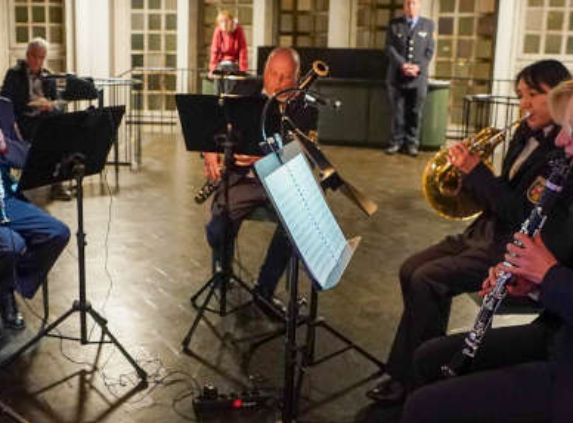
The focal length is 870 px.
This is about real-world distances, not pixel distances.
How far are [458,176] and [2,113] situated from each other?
7.14 feet

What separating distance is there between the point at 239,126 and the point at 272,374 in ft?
3.62

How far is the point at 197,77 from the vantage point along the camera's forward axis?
40.3 feet

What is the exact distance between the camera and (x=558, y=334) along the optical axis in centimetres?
227

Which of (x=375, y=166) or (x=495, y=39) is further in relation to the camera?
(x=495, y=39)

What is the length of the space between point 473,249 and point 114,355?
1.66 m

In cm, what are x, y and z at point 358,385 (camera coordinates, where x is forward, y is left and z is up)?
(368, -30, -74)

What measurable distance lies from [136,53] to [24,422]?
9.91 meters

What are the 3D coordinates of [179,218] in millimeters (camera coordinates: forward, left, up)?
(6557, 815, -52)

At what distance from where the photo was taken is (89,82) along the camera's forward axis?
24.8 feet

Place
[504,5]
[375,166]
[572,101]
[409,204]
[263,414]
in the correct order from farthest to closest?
[504,5] → [375,166] → [409,204] → [263,414] → [572,101]

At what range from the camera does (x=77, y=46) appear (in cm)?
1177

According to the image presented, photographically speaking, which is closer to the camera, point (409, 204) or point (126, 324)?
point (126, 324)

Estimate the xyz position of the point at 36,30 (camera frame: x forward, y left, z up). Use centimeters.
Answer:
(1232, 356, 256)

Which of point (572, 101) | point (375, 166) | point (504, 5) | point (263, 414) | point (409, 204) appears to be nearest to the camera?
point (572, 101)

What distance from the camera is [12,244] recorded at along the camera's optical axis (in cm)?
385

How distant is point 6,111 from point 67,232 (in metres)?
0.67

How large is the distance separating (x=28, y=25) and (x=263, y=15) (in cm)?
333

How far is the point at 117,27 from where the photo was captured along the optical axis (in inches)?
482

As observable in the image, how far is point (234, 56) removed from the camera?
10.0 meters

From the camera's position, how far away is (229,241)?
435 centimetres

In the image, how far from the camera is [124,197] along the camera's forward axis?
7273 mm

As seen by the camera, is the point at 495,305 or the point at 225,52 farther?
the point at 225,52
